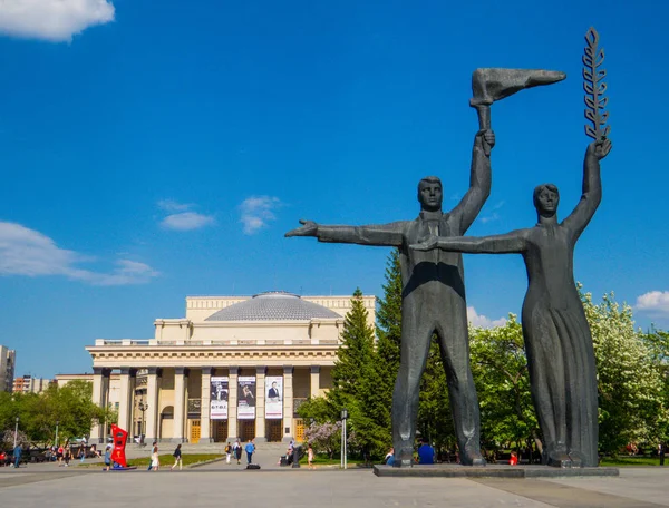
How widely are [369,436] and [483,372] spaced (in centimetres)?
786

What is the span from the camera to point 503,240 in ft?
42.8

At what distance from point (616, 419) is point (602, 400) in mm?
1190

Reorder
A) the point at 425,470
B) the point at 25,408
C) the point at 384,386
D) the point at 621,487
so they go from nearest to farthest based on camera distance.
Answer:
the point at 621,487, the point at 425,470, the point at 384,386, the point at 25,408

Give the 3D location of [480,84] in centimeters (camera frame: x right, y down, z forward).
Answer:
(291, -340, 1427)

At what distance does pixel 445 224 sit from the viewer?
13586 mm

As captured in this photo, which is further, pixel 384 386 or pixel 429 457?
pixel 384 386

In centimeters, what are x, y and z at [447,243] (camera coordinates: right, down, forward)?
(197, -18, 1241)

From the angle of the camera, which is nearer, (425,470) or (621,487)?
(621,487)

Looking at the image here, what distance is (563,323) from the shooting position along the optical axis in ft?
42.1

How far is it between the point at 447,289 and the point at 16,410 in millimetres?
72593

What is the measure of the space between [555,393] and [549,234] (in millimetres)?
2886

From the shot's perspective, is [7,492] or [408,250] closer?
[7,492]

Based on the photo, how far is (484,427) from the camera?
38188 mm

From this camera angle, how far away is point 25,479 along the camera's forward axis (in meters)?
15.1

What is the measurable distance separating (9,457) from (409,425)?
45.9 m

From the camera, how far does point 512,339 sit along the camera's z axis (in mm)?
34281

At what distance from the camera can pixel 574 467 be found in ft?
39.7

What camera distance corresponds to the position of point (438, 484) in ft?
34.9

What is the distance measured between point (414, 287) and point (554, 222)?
9.53ft

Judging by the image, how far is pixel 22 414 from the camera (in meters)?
74.3

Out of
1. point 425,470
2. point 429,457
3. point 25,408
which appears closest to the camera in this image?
point 425,470

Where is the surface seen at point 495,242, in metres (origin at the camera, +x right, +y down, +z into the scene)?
(2.94, -0.21, 13.02)
